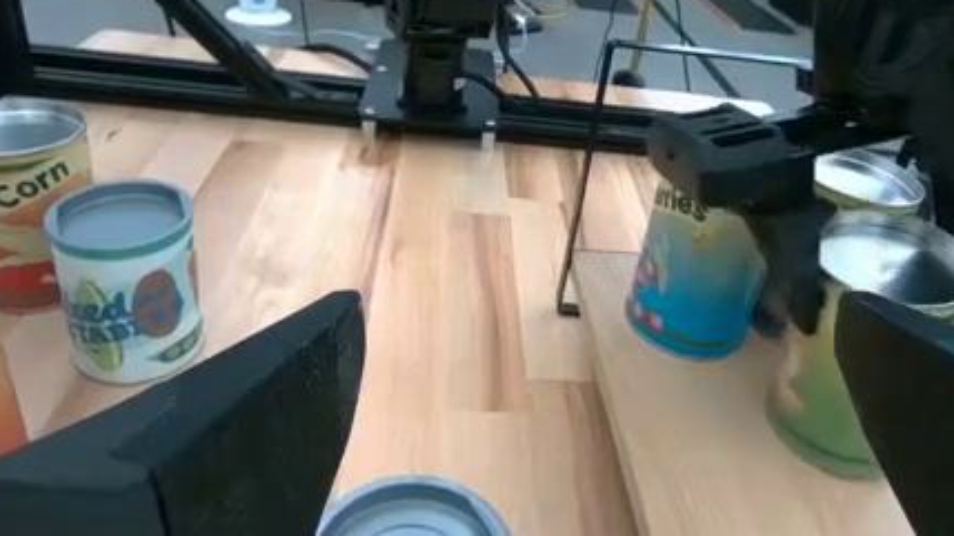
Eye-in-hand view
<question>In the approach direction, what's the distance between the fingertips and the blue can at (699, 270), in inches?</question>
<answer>Approx. 8.8 inches.</answer>
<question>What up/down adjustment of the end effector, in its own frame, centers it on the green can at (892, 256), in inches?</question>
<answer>Down 2.8 inches.</answer>
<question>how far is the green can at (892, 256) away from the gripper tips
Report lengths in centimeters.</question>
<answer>Approx. 22.2 centimeters.</answer>
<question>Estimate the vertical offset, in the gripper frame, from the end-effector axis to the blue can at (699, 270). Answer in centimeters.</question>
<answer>Down 10.6 centimeters.</answer>
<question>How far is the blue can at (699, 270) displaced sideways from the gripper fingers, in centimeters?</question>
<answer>Right 6.6 centimeters.</answer>
